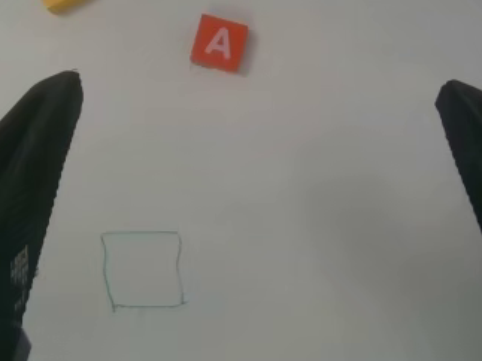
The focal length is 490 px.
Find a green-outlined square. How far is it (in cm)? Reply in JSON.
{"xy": [141, 251], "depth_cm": 31.0}
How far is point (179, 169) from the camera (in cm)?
31.2
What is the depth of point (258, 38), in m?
0.316
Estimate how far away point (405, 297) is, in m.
0.309
